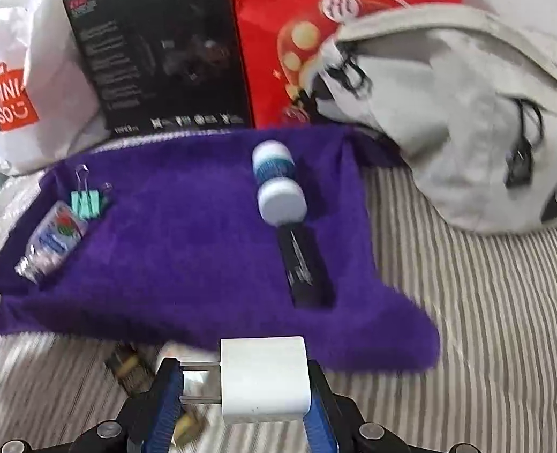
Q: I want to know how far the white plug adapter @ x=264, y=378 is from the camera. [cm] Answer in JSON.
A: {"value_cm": 9.5}
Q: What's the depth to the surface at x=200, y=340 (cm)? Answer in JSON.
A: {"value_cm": 18.1}
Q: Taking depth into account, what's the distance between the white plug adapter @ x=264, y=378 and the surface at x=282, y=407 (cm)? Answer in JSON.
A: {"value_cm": 1.1}
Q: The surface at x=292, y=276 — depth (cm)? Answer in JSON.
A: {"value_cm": 21.6}
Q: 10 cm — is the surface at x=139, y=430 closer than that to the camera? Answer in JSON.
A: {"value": true}
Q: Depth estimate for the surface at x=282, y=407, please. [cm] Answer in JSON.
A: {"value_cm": 9.1}
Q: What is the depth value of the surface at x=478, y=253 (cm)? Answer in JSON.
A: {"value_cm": 24.0}
